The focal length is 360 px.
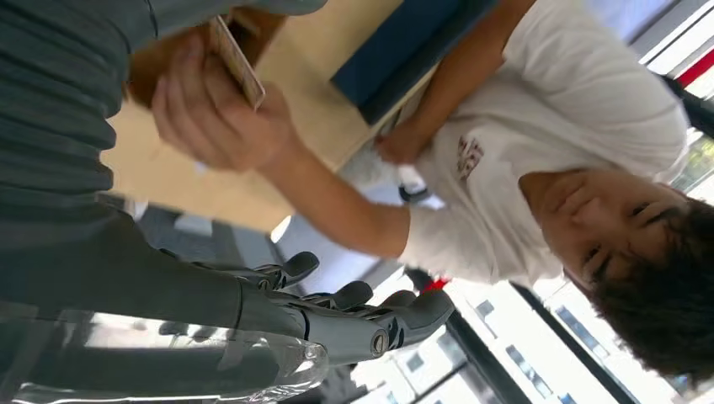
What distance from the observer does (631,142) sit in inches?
19.63

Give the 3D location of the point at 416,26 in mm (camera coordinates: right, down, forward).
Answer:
(85, -253, 506)

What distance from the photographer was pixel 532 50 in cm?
52.1

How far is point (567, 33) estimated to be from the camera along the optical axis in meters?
0.502

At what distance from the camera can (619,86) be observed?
0.484 m

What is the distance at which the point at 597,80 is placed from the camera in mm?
494

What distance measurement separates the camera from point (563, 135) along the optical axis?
0.543 m

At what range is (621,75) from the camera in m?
0.482

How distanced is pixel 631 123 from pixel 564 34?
0.504 ft

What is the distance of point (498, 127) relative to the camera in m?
0.594

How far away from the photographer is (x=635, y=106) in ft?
1.576

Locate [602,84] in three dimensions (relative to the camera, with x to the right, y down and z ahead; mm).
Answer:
(338, -168, 493)

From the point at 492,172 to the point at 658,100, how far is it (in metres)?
0.228

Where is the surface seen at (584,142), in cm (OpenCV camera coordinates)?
(33.8, -9.5, 53.1)
